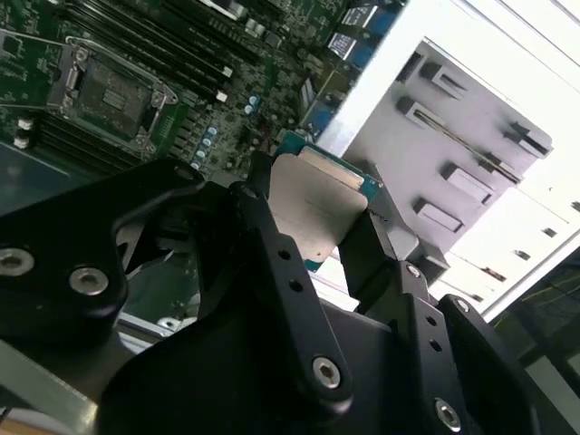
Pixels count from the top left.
Question: The open socket at (110, 91) nearer to the lens than the cpu at (313, 204)?
Answer: no

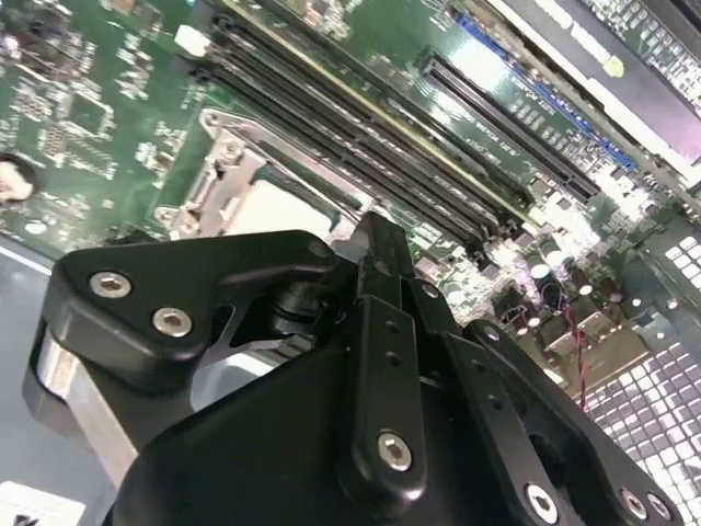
Question: The spot at pixel (296, 418) nearer to the lens than the spot at pixel (431, 249)?
Answer: yes

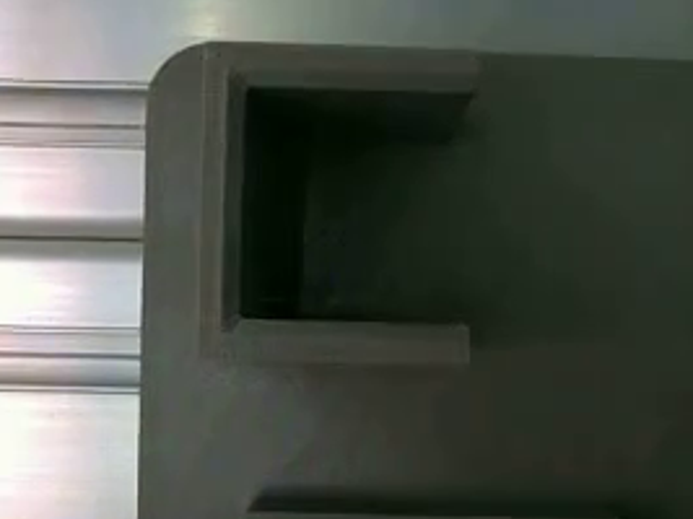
Question: The spot at pixel (188, 429) nearer to the lens than the spot at pixel (299, 68)?
Answer: no

